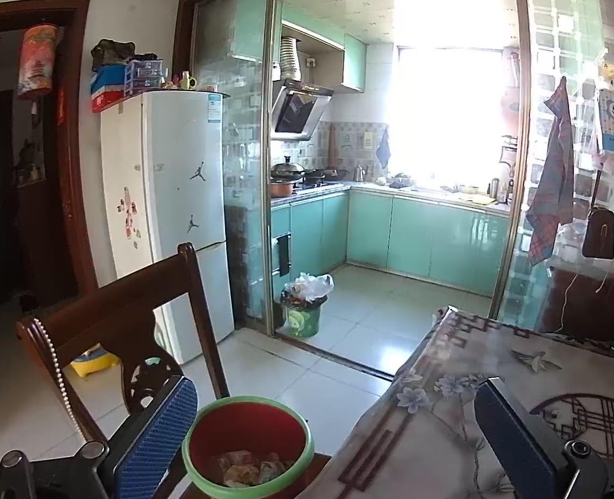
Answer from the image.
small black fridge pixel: Small black fridge not found
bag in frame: Y
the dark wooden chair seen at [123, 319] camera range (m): 0.5
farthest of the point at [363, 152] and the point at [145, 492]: point at [363, 152]
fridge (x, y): [166, 216]
